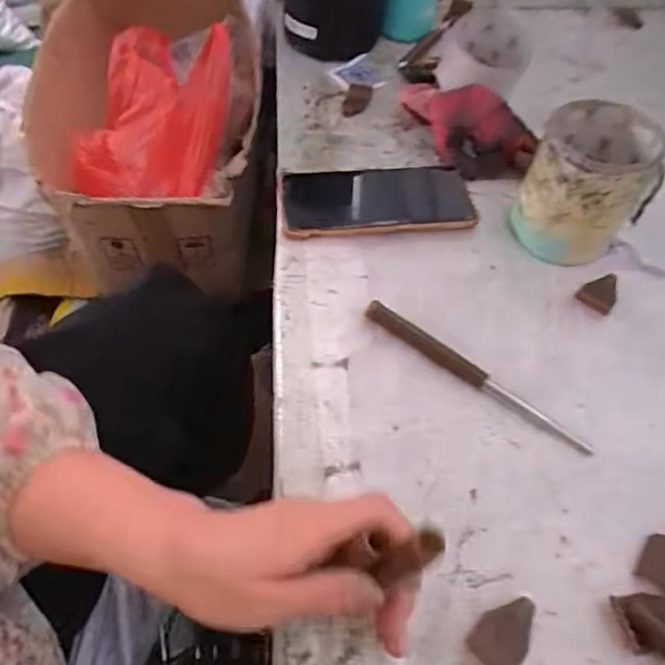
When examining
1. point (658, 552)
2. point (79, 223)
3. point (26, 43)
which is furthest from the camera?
point (26, 43)

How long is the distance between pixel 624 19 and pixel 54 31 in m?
0.796

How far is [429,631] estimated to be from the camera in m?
0.294

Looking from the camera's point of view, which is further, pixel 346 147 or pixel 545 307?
pixel 346 147

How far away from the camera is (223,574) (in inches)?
9.64

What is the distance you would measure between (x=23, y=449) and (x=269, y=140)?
1.999ft

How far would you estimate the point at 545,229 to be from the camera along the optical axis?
0.449m

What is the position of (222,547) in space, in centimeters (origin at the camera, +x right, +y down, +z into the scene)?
(-5.0, 9.8, 25.2)

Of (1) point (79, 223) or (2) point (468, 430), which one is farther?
(1) point (79, 223)

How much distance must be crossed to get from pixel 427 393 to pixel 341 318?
0.276 feet

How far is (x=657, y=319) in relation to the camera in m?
0.418

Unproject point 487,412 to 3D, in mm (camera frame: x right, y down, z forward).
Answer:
(103, 53, 369)

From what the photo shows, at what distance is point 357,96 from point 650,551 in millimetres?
484

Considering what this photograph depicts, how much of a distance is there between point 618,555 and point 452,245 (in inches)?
9.95

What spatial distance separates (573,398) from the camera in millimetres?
376

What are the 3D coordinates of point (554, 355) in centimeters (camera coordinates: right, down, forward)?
(15.7, 1.6, 39.2)

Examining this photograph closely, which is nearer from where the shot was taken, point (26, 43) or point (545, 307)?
point (545, 307)

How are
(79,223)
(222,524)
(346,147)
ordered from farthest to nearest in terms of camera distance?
(79,223) → (346,147) → (222,524)

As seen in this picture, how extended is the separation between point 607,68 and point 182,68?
2.108 feet

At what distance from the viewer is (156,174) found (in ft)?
2.287

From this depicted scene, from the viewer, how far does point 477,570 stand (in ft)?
1.024

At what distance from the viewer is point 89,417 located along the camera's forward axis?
32.7 cm

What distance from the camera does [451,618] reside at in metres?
0.297
